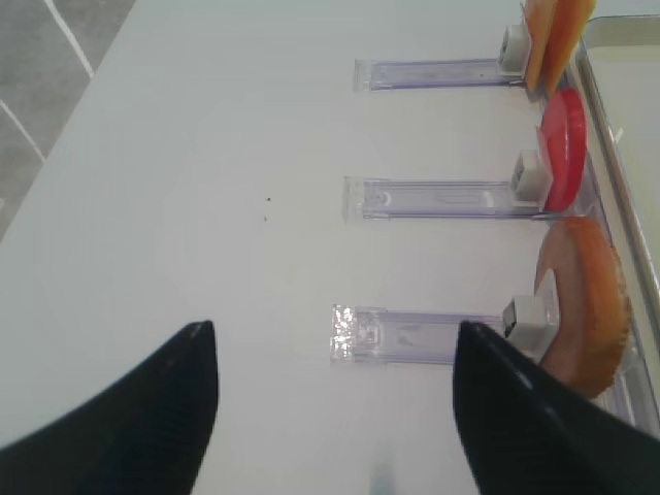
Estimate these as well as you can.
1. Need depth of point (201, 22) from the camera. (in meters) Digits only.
0.583
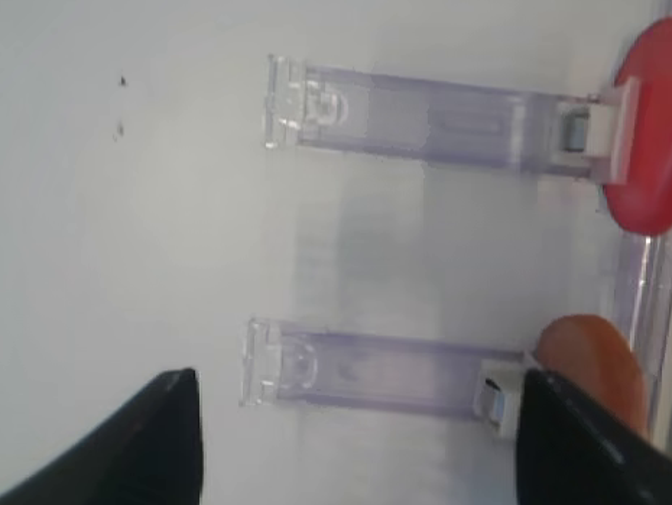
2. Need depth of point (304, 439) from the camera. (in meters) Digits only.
0.333
